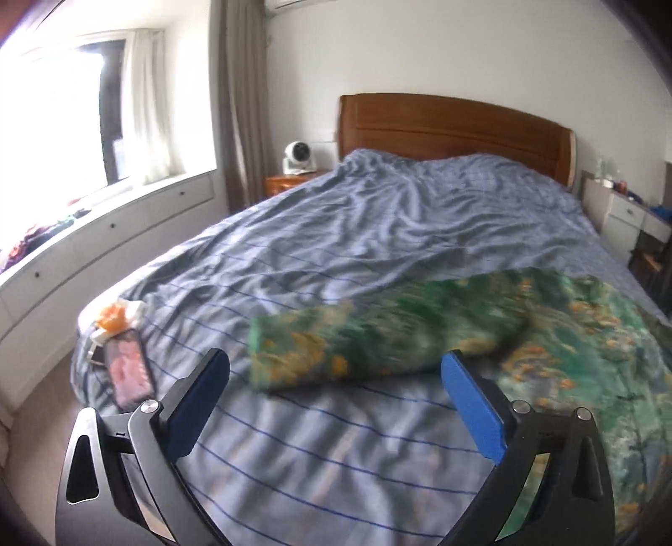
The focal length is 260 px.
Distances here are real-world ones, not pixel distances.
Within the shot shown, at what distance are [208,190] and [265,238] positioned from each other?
1585 mm

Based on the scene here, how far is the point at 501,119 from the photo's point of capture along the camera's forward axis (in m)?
1.274

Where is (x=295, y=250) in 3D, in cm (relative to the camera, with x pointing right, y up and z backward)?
(-8.6, 6.3, -57.9)

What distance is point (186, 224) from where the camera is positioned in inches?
66.37

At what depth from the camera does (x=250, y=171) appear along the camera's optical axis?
6.568 ft

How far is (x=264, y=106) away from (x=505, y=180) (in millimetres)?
2047

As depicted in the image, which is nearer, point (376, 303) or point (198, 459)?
point (198, 459)

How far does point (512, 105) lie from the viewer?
48.43 inches

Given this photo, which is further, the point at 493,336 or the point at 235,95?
the point at 235,95

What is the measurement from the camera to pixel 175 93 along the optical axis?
5.280 ft

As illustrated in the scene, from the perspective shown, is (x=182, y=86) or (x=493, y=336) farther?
(x=182, y=86)

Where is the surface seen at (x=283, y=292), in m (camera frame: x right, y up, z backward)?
(-0.089, -0.026, -0.448)

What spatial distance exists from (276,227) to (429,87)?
1700 millimetres

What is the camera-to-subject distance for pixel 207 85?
148.5 centimetres

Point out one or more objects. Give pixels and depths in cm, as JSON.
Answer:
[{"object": "sleeve", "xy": [378, 348], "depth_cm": 29.6}]

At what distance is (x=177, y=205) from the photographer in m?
1.582

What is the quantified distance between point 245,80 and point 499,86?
6.577 ft

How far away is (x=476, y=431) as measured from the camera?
0.072 meters
